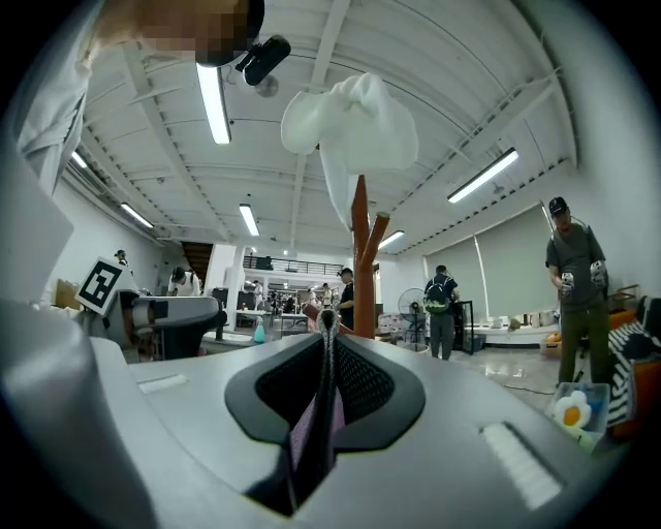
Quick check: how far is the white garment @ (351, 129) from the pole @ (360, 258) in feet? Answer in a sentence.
I'd say 0.6 feet.
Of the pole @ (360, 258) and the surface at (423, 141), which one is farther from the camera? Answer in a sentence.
The surface at (423, 141), it's more distant.
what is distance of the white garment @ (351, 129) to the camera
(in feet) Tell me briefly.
Around 0.6 feet.
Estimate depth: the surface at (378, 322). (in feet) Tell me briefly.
14.8 feet or so.
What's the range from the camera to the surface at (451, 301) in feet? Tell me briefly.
Around 7.0 feet.
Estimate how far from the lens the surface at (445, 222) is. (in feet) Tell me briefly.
Depth: 10.3 feet.
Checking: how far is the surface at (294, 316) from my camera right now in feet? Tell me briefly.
Close to 12.8 feet.
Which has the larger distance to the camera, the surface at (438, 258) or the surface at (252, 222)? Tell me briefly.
The surface at (438, 258), I'd say.
